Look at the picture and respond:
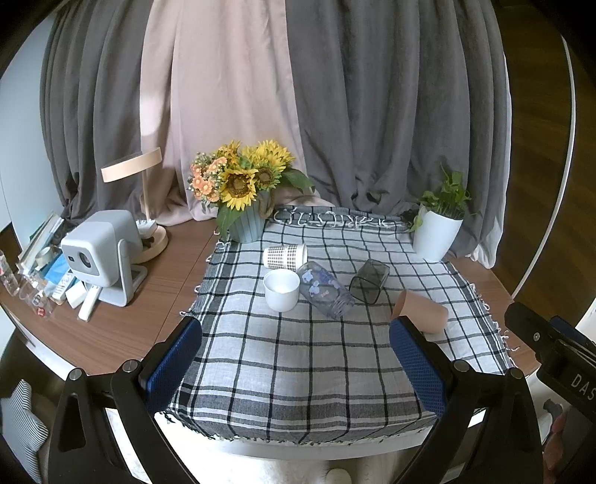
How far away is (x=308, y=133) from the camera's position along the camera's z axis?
64.1 cm

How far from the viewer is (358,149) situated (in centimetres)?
60.1

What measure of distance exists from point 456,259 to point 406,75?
58.8 centimetres

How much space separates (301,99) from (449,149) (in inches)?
18.28

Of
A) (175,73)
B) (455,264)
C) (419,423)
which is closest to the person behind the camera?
(419,423)

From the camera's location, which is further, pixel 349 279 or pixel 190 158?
pixel 190 158

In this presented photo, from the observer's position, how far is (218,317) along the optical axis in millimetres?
418

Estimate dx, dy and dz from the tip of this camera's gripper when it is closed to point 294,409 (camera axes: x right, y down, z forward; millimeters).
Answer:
(-1, 198, 151)

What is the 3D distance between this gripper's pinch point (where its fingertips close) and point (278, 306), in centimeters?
30.5

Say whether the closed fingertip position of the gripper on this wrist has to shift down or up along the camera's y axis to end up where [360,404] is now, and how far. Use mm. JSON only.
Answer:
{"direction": "down", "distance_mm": 199}

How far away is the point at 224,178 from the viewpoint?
0.452m

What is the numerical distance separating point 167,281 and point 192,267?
0.249 feet

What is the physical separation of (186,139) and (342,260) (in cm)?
56.3

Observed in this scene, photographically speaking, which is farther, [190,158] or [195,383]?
[190,158]

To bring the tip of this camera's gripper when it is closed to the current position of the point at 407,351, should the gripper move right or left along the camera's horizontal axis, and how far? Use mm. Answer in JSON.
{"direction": "right", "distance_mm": 50}

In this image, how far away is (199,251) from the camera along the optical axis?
0.605 m

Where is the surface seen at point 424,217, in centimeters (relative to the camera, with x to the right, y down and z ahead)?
(35.6, -9.7, 55.5)

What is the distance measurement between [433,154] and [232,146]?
0.584 m

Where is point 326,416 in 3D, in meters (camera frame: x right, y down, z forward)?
(0.047, 0.241, 0.273)

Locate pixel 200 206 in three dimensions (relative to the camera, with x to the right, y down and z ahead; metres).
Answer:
(-0.336, -0.161, 0.751)

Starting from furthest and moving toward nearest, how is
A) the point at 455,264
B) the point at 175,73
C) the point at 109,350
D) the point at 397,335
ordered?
the point at 455,264, the point at 175,73, the point at 109,350, the point at 397,335

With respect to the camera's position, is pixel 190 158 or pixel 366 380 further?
pixel 190 158

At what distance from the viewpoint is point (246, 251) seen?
606mm

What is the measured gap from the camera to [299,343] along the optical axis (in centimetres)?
38.4

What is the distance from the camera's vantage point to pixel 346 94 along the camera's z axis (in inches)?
20.03

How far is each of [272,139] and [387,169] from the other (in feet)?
1.130

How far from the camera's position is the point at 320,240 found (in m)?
0.666
